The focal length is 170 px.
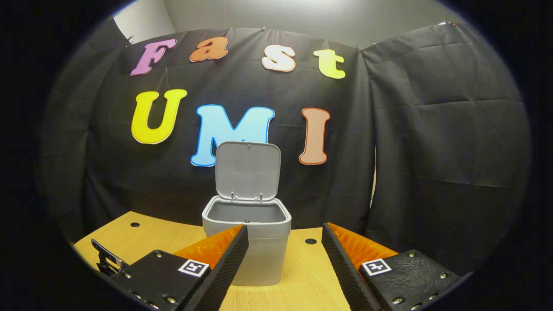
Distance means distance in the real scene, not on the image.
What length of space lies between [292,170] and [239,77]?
1.828 ft

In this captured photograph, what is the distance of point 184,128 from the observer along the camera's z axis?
0.627m

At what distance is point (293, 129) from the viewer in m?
0.715

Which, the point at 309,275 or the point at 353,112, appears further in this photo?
the point at 353,112

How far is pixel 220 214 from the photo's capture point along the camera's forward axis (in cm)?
45.5

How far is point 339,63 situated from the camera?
78.1cm

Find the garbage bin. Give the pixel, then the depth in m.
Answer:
(258,254), 0.288 m

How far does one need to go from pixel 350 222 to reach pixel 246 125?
768 mm

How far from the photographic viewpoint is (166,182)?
2.038 ft

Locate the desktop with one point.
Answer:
(304,300)

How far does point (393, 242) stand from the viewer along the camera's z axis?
54.3 centimetres

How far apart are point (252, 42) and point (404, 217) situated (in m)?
1.285

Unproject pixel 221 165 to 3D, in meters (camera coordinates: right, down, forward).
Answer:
(-0.159, 0.031, 0.450)

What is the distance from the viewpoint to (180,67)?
2.062 ft

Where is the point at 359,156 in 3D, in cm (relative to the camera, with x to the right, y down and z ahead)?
(41.6, 0.2, 74.8)

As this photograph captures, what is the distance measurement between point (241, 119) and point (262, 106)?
0.372 feet

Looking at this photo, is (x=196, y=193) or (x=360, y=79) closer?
(x=196, y=193)

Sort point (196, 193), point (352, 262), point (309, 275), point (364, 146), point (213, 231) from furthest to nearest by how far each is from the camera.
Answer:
point (364, 146), point (196, 193), point (309, 275), point (213, 231), point (352, 262)

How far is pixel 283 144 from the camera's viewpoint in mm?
707
